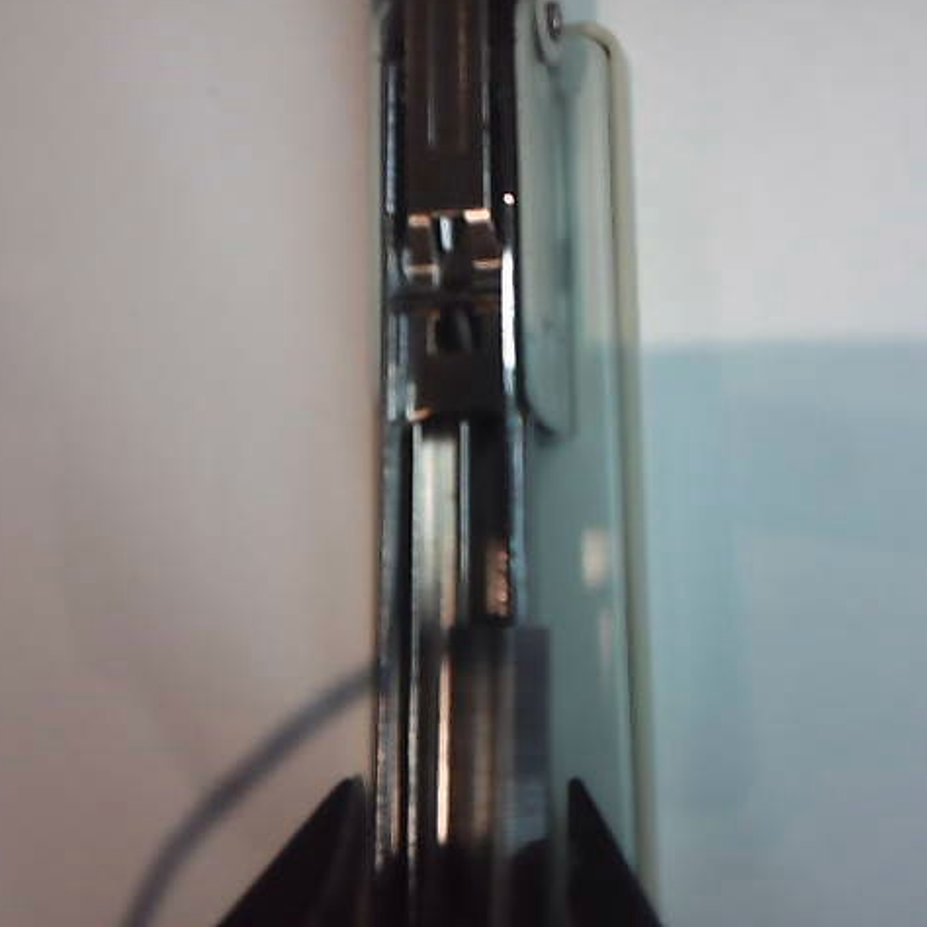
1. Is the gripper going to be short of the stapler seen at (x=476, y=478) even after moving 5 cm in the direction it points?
no
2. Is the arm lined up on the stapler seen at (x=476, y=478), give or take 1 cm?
no
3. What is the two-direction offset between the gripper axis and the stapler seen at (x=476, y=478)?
right by 0.1 cm and up by 2.7 cm
